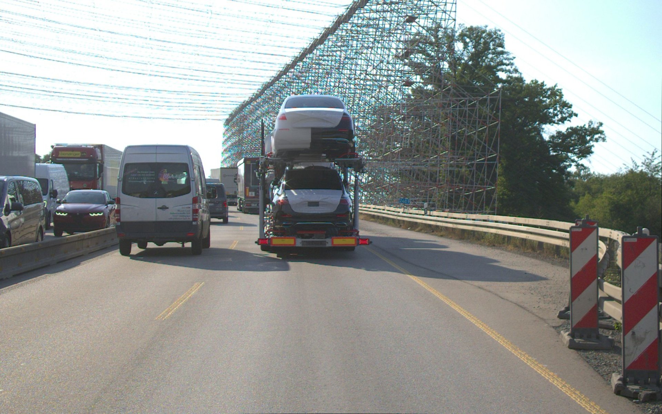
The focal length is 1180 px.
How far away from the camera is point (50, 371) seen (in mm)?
10048

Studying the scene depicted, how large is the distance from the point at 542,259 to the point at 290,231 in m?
5.89

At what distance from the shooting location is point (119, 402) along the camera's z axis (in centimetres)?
848

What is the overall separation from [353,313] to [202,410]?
22.3 ft

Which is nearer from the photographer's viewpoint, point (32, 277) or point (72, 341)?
point (72, 341)

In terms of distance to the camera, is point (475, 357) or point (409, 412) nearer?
point (409, 412)

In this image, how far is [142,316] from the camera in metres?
14.2

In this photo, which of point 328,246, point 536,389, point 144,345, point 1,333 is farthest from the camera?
point 328,246

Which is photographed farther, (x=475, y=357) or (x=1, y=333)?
(x=1, y=333)

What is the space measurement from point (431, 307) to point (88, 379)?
23.3 feet

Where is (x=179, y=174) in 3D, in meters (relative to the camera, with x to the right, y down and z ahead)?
(-3.42, -0.65, 26.99)

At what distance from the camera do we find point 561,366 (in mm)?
10536

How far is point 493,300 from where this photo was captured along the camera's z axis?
16918 mm

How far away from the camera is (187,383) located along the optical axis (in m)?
9.27

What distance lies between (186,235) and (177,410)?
739 inches

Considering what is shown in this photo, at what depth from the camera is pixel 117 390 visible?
8.98 metres

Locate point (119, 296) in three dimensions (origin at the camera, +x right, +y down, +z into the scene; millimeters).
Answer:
(-2999, 1338, 16959)

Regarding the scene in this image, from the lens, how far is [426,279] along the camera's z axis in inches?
821

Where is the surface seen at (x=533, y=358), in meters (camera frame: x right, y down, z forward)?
(1.92, 1.45, 11.04)

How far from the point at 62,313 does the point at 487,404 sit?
7.53 m

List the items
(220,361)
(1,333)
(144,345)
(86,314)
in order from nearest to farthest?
(220,361), (144,345), (1,333), (86,314)

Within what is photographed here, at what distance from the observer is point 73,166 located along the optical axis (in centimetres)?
5208

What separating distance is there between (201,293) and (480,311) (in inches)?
182
